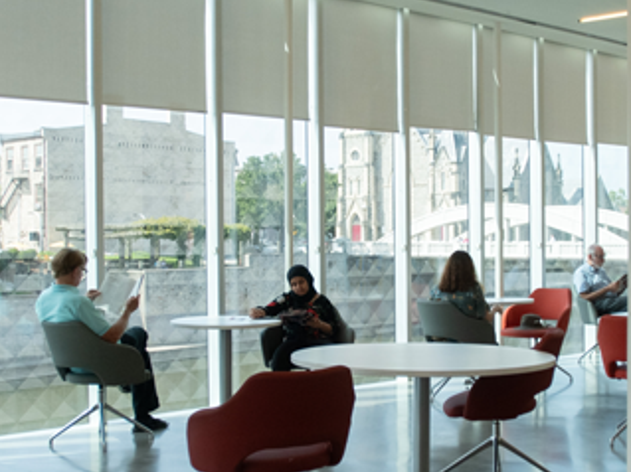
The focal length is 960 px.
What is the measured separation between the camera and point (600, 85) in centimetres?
1228

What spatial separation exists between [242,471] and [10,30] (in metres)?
4.64

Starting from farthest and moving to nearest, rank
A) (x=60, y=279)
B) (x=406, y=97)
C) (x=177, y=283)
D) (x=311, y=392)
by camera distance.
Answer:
(x=406, y=97) > (x=177, y=283) > (x=60, y=279) > (x=311, y=392)

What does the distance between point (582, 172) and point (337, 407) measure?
8783 mm

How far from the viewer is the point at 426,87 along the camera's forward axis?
33.9 feet

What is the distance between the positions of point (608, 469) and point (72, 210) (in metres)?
4.49

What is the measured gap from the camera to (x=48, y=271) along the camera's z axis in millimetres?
7484

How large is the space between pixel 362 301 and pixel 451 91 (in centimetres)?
259

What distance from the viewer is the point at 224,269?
8516mm

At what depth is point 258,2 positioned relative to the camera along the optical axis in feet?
29.0

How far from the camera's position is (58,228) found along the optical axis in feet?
24.9

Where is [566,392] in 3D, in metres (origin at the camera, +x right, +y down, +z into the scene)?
(2.38, 1.48, 8.89)

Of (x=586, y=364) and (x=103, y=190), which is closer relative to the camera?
(x=103, y=190)

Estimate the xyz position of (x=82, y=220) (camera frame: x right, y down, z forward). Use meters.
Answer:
(-1.84, -0.12, 7.74)

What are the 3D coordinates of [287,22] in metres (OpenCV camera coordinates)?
(-0.24, -1.96, 8.91)

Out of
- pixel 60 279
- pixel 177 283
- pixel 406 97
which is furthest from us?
pixel 406 97

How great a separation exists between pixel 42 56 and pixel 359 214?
11.6 feet

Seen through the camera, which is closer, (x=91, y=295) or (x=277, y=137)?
(x=91, y=295)

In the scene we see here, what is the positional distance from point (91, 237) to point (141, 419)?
154 cm

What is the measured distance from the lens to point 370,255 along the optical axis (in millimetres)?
9880

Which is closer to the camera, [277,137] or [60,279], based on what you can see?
[60,279]

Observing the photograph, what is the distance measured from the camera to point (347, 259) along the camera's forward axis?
962 cm

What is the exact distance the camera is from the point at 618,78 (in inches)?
495
